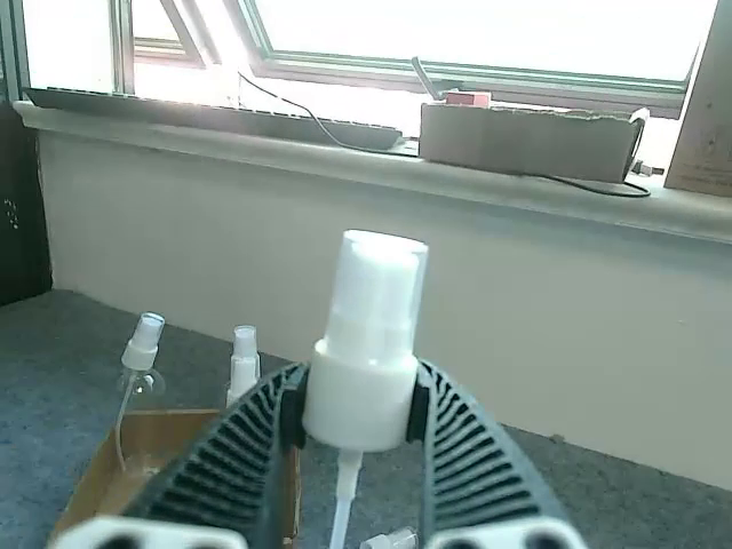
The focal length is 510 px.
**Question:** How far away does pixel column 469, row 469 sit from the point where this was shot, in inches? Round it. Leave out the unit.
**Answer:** 4

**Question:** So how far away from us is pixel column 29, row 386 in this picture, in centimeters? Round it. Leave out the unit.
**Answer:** 54

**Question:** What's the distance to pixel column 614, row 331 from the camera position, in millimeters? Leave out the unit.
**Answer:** 485

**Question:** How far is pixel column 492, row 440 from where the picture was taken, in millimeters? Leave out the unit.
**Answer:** 96

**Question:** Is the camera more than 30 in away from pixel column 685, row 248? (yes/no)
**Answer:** no

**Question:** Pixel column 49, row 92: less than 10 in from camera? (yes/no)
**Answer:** no

